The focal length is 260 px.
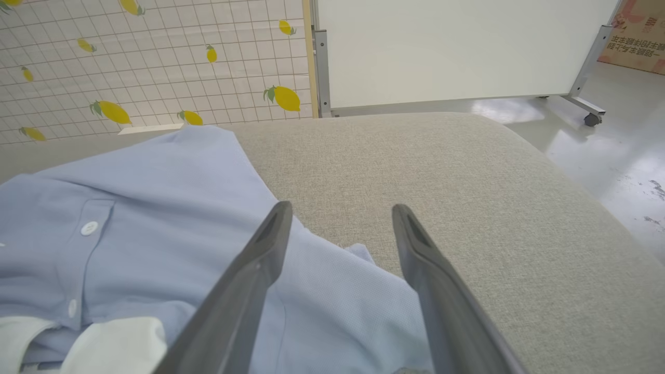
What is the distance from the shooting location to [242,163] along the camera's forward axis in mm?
269

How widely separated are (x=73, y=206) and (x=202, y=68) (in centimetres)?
74.5

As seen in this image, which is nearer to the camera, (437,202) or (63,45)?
(437,202)

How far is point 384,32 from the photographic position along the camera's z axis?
0.95 m

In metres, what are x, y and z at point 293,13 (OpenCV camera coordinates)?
(-0.115, -0.494, 0.725)

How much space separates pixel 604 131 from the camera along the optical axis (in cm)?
109.7

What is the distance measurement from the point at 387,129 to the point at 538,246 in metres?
0.24

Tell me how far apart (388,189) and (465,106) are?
119.3 centimetres

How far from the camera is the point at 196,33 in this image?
2.403 ft

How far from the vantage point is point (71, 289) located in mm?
161

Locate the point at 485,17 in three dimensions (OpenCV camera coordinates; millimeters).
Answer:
(572, -638, 946)

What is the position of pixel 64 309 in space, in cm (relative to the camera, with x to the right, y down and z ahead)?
(-17.7, 8.1, 15.7)

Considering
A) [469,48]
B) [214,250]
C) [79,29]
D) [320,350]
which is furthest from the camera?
[469,48]

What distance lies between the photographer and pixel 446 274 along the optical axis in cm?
7.4

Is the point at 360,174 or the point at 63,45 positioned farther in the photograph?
the point at 63,45

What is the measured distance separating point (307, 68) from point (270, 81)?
13.1cm

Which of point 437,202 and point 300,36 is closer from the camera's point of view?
point 437,202

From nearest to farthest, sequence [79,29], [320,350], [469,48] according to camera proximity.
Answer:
1. [320,350]
2. [79,29]
3. [469,48]

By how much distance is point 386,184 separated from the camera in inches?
10.92

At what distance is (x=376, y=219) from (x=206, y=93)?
2.763ft

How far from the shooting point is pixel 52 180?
7.94 inches

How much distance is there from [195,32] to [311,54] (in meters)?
0.35

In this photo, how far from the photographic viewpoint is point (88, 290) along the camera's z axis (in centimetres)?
16.2
